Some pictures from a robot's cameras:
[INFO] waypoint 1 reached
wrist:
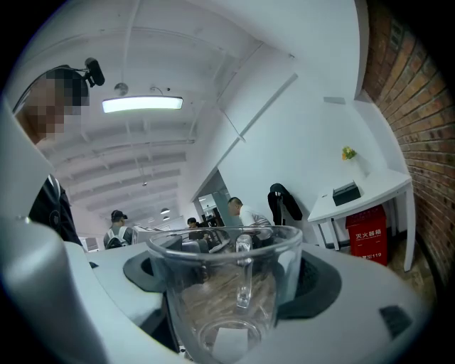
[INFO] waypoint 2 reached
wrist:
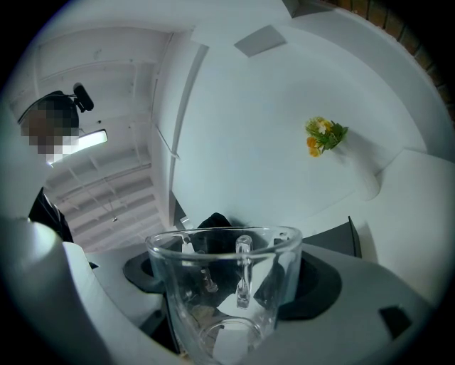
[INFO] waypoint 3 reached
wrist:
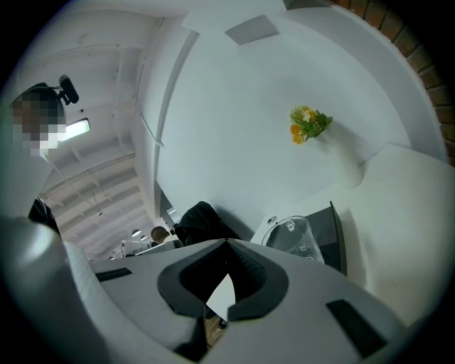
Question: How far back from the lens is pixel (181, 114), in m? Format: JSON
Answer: {"value_m": 0.81}

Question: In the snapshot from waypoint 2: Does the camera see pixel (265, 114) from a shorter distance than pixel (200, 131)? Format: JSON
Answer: {"value": true}

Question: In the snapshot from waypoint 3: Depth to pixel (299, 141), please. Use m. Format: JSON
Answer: {"value_m": 0.31}

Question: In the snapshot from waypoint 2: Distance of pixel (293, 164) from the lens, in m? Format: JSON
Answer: {"value_m": 0.48}

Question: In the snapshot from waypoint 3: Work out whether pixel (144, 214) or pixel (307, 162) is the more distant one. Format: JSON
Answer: {"value": "pixel (144, 214)"}

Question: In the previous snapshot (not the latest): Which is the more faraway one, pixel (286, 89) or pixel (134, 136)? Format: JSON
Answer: {"value": "pixel (134, 136)"}

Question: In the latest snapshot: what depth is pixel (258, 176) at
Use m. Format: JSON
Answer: {"value_m": 0.63}

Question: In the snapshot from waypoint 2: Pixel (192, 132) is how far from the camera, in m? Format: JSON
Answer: {"value_m": 0.96}

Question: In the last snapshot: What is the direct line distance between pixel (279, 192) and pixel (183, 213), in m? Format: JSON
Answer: {"value_m": 1.50}

